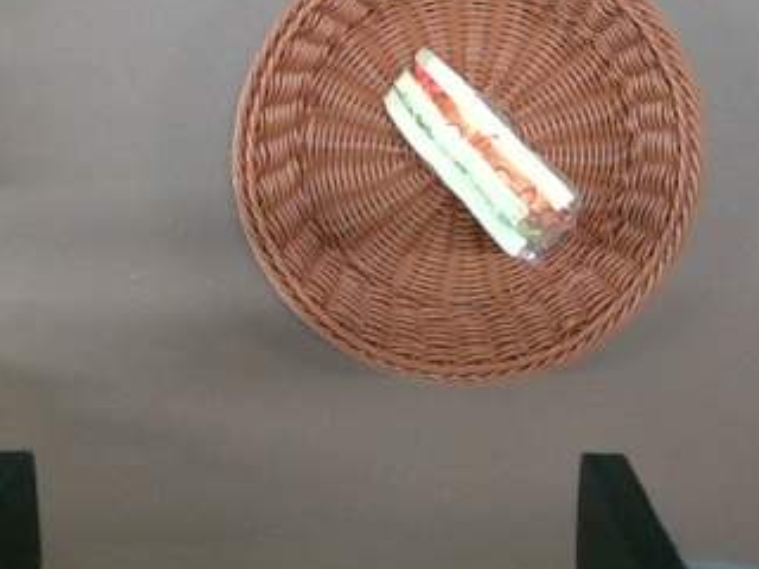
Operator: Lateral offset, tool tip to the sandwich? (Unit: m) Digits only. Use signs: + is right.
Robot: +0.070
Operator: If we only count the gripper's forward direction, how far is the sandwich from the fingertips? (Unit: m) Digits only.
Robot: 0.386
